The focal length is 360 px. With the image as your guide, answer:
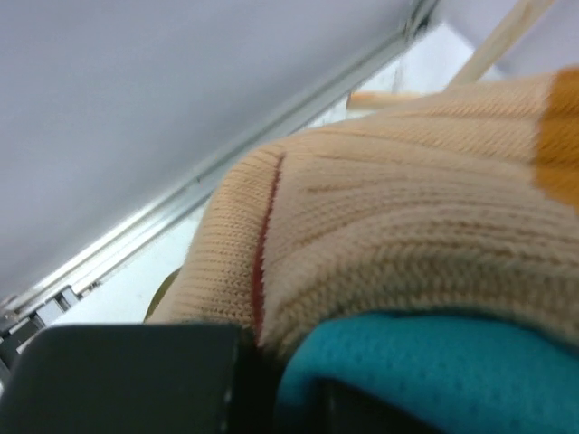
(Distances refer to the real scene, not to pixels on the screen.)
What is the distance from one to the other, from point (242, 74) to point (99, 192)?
0.642 feet

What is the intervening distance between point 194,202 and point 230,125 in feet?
0.348

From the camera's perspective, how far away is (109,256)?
387mm

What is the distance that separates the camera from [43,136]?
262mm

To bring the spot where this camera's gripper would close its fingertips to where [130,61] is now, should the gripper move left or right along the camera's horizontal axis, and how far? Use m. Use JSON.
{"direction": "left", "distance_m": 0.122}

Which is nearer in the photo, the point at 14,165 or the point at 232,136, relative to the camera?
the point at 14,165

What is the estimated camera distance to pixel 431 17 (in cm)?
54.1

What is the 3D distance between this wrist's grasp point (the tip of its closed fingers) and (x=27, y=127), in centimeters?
22.6

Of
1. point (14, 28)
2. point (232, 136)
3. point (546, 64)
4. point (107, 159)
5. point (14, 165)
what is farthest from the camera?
point (546, 64)

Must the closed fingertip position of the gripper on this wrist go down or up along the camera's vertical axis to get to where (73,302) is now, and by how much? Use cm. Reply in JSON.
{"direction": "down", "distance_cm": 7.0}

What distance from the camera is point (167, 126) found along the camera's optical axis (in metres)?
0.362

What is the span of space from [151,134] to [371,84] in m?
0.296

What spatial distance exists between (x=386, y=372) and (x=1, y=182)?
1.096ft

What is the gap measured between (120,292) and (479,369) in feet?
1.312

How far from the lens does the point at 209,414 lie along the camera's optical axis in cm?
3.0

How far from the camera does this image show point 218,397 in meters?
0.031

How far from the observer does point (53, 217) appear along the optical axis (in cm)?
34.3

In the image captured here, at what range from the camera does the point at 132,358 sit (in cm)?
3.2

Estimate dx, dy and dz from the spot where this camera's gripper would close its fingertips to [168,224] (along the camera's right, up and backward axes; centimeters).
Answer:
(-14.1, 1.2, -25.2)

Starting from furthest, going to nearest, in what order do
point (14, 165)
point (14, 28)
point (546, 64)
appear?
point (546, 64), point (14, 165), point (14, 28)

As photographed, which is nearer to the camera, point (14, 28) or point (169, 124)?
point (14, 28)

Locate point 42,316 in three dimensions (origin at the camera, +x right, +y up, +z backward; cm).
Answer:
(-26.2, -10.2, -36.4)

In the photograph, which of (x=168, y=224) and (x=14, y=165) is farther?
(x=168, y=224)

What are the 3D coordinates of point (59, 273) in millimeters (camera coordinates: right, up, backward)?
(-257, -60, -383)

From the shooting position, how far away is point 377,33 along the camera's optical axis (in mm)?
529

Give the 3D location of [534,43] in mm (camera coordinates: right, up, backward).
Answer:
(337, 246, -493)

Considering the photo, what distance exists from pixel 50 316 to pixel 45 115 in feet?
0.733
